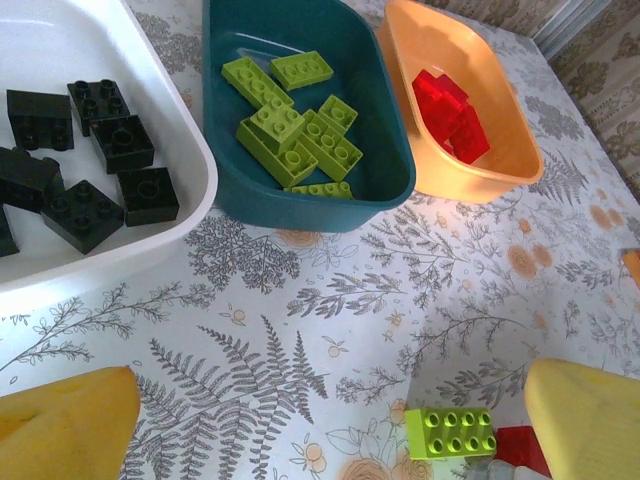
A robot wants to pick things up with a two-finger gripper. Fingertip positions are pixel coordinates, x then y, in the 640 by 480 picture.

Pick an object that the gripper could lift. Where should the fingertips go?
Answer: [[438, 394], [452, 474]]

